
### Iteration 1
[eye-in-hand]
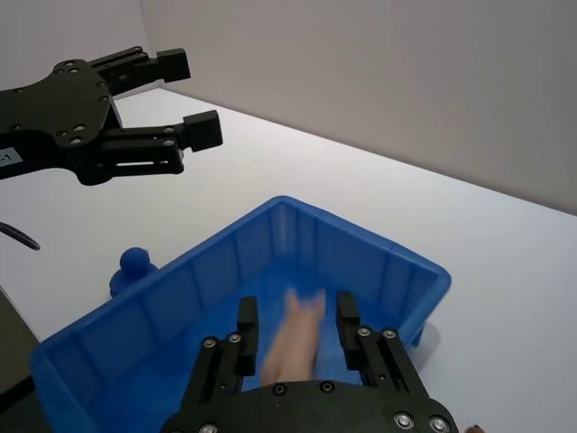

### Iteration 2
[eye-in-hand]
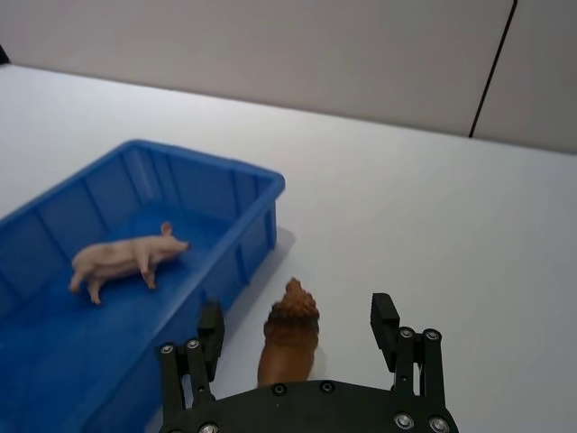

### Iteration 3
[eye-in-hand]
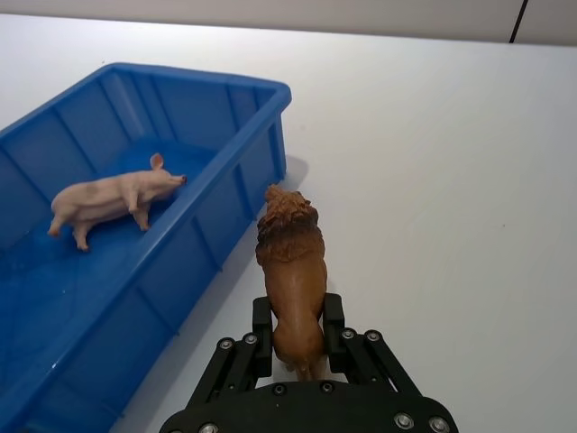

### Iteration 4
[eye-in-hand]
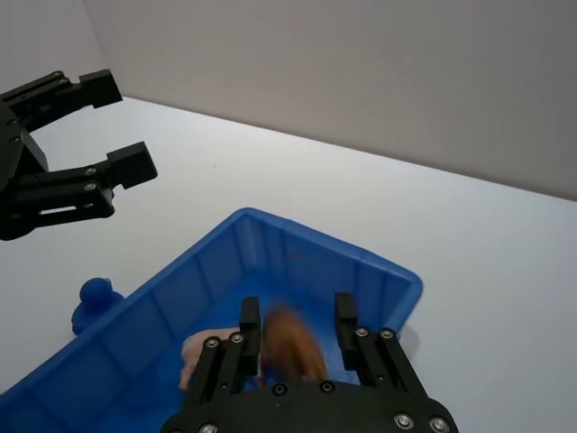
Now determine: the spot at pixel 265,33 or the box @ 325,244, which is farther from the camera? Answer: The farther one is the spot at pixel 265,33.
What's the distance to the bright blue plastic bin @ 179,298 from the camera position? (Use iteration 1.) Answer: Roughly 29.3 centimetres from the viewpoint.
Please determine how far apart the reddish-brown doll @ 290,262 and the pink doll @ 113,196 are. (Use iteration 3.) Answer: roughly 15.8 centimetres
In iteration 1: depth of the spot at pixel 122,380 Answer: It's 27.5 centimetres away.
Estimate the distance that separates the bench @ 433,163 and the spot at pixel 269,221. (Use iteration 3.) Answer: Estimated: 17.9 centimetres.
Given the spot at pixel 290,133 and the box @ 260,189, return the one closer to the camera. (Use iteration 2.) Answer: That's the box @ 260,189.
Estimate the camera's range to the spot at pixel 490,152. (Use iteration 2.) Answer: The depth is 45.5 centimetres.
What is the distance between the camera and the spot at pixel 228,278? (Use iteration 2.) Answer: The camera is 26.7 centimetres from the spot at pixel 228,278.
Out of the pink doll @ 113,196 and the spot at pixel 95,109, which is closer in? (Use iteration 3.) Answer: Should be the pink doll @ 113,196.
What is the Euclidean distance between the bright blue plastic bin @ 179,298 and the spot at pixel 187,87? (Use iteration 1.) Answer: They're about 67.5 centimetres apart.
